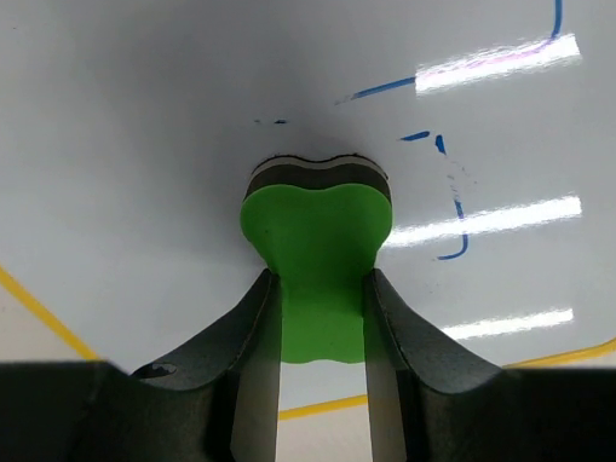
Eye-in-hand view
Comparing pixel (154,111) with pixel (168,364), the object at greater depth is pixel (154,111).
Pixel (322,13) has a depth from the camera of 111 millimetres.
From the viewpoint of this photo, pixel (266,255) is 135 millimetres away.
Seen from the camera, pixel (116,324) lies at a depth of 189 millimetres.
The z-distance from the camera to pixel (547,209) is 140 millimetres.
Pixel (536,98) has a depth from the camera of 120 millimetres.
